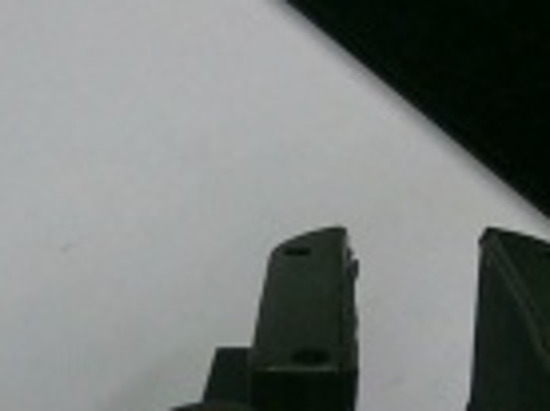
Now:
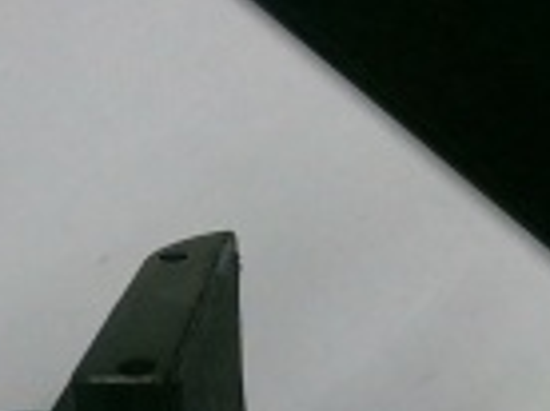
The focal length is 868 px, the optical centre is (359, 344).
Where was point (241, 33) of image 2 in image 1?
[267, 32]
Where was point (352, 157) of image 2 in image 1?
[381, 163]
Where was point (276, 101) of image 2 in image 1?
[303, 104]
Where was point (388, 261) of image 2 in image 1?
[417, 275]
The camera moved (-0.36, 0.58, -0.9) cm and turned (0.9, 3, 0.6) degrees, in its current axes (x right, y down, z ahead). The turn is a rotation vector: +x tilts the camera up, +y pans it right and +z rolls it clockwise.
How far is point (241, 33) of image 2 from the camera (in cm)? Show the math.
Same point in image 1: (267, 32)
Lens distortion: small
Corrected for the turn = (267, 32) rotated by (-0.9, -3, -0.6) degrees = (218, 46)
Disparity in x = 218 − 241 = -23 px
Pixels from centre = 218 − 359 = -141 px
Depth = (focal length × move right − pixels from centre × move ahead) / disparity = (868 × (-0.36) − (-141) × (-0.9)) / (-23) = (-312.48 − 126.9) / (-23) = -439.38 / (-23) = 19.1 cm
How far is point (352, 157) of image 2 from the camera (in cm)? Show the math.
Same point in image 1: (381, 163)
Lens distortion: small
Corrected for the turn = (381, 163) rotated by (-0.9, -3, -0.6) degrees = (334, 177)
Disparity in y = 177 − 157 = 20 px
Pixels from centre = 177 − 344 = -167 px
Depth = (focal length × move down − pixels from centre × move ahead) / disparity = (868 × 0.58 − (-167) × (-0.9)) / 20 = (503.44 − 150.3) / 20 = 353.14 / 20 = 17.7 cm
